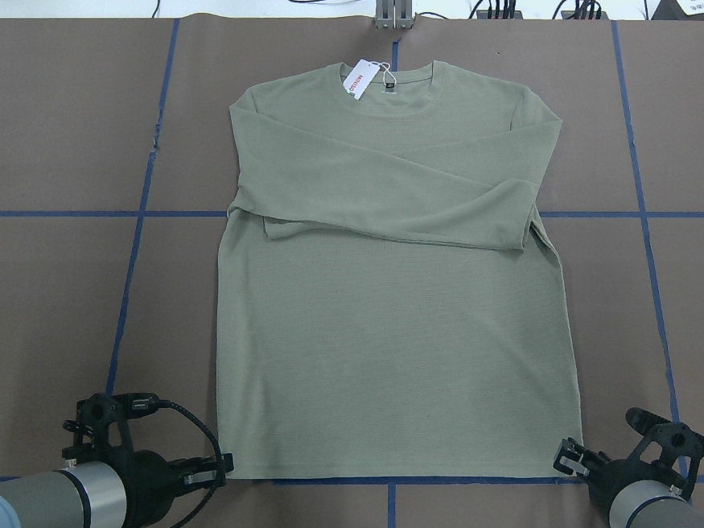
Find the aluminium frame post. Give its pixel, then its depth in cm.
(392, 10), 98.7 cm
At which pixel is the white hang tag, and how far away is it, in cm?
(360, 78), 98.2 cm
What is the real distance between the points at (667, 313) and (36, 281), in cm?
95.4
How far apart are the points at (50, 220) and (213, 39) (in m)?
0.424
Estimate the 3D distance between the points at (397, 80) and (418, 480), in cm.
66.3
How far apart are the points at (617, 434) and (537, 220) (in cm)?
33.4
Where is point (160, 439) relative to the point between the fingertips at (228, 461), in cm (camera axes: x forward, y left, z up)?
7.5, 11.7, 0.7
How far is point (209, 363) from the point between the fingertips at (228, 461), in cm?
16.5
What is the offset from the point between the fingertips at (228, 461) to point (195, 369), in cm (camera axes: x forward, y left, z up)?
11.0, 8.1, 9.6
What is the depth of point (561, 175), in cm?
93.0
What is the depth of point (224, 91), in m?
0.981
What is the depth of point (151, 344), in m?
0.821
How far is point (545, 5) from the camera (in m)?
1.199
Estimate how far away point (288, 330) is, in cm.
82.7
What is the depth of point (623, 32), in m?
1.034
